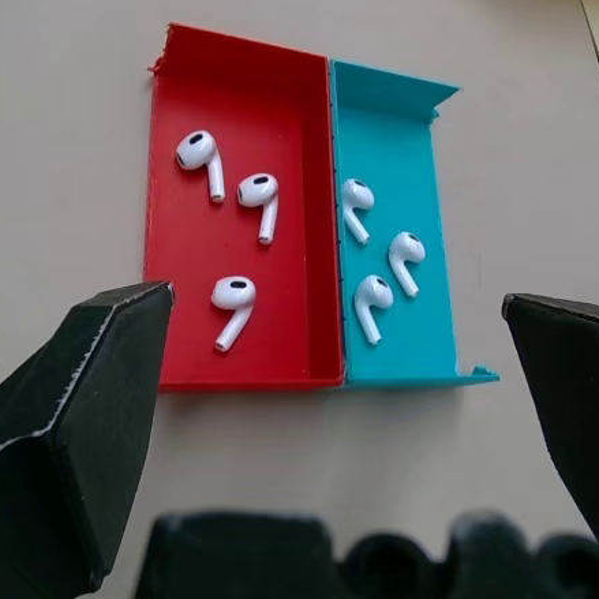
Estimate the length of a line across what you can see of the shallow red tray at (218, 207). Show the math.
Real span ≈ 7.8 cm
Endpoints: (148, 211), (333, 201)
Span in pixels = √((333 − 148)² + (211 − 201)²) = 185 px
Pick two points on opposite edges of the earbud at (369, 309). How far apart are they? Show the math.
Real span ≈ 2.5 cm
Endpoints: (362, 331), (380, 278)
Span in pixels = √((380 − 362)² + (331 − 278)²) = 56 px
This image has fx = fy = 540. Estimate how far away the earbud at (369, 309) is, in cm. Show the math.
Depth = focal length × real span / span in pixels = 540 × 2.5 / 56 = 24.1 cm
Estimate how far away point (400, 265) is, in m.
0.255
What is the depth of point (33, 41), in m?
0.230
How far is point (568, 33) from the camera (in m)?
0.362
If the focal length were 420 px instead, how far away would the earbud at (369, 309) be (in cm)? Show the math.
Depth = focal length × real span / span in pixels = 420 × 2.5 / 56 = 18.8 cm
